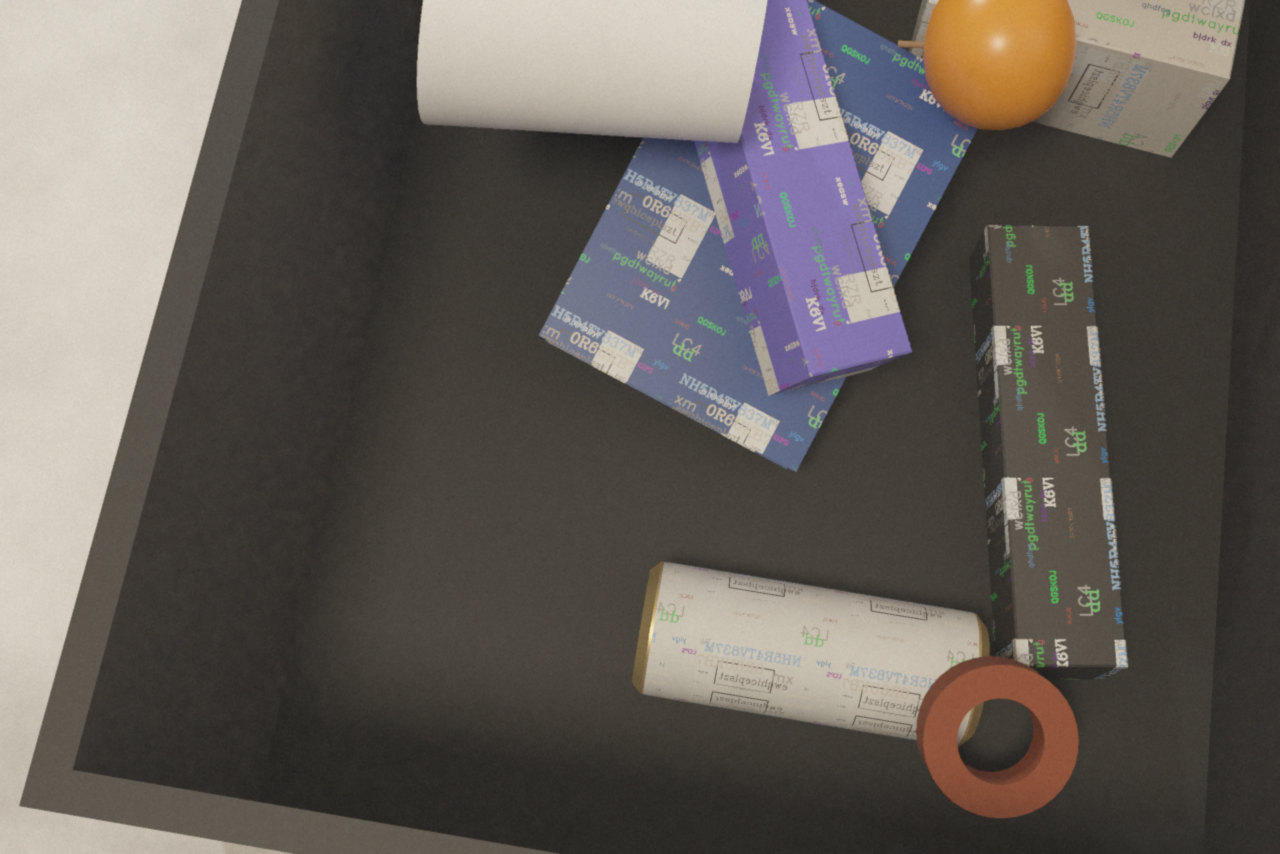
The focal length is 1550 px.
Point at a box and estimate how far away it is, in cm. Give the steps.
Pixel: (1046, 453)
Endpoints: (1022, 226), (1063, 678)
Apparent span = √((1063 − 1022)² + (678 − 226)²) = 454 px
Actual span ≈ 19.1 cm
Distance = focal length × actual span ÷ apparent span = 1550 × 19.1 ÷ 454 = 65.2 cm
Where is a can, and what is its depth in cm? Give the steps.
Pixel: (798, 650)
Endpoints: (641, 626), (939, 675)
Apparent span = √((939 − 641)² + (675 − 626)²) = 302 px
Actual span ≈ 11.4 cm
Distance = focal length × actual span ÷ apparent span = 1550 × 11.4 ÷ 302 = 58.5 cm
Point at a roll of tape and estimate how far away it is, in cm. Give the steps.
Pixel: (1013, 782)
Endpoints: (937, 678), (1055, 795)
Apparent span = √((1055 − 937)² + (795 − 678)²) = 166 px
Actual span ≈ 5.9 cm
Distance = focal length × actual span ÷ apparent span = 1550 × 5.9 ÷ 166 = 55.1 cm
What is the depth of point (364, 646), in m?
0.639
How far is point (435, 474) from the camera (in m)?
0.661
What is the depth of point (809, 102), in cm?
57.9
